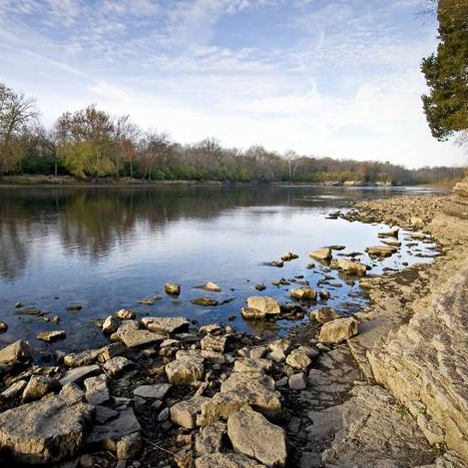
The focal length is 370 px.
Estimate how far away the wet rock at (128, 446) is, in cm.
402.7
